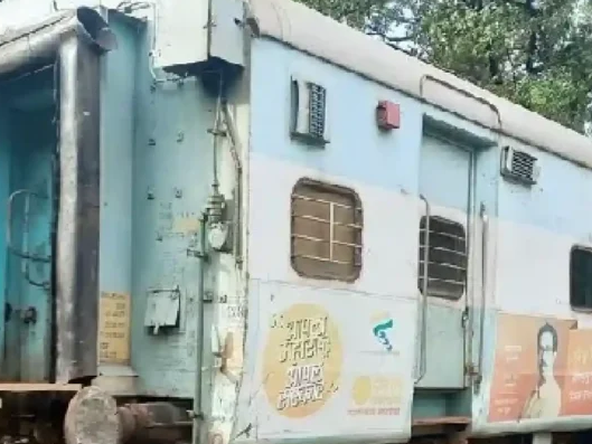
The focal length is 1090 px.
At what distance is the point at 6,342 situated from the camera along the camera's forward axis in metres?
6.03

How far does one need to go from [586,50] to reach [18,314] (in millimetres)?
11987

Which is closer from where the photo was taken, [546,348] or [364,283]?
[364,283]

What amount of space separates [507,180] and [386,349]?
6.25 ft

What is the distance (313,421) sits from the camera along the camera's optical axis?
5498mm

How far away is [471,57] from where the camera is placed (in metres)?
15.7

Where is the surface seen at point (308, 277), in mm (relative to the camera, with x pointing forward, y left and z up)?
(5540, -63, -283)

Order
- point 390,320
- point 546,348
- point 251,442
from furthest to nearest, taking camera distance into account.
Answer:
1. point 546,348
2. point 390,320
3. point 251,442

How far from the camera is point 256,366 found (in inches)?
203

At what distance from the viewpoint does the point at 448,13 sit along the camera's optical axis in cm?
1569

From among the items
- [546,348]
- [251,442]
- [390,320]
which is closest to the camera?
[251,442]

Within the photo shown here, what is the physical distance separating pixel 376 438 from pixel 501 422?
153cm

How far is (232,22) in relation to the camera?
16.9ft

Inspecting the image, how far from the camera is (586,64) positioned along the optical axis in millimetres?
15963

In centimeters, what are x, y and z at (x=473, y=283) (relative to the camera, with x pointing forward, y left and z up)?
(699, -115, -40)

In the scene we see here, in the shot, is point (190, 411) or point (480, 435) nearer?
point (190, 411)

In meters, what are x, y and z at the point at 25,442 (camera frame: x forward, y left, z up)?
(5.74, 1.39, -1.13)

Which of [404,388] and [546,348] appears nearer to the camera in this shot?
[404,388]

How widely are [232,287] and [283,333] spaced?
15.0 inches

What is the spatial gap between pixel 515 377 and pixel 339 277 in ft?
6.91

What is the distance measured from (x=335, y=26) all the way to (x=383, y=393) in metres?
2.03

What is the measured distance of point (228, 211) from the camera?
5225 millimetres

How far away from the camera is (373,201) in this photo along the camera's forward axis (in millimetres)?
6041
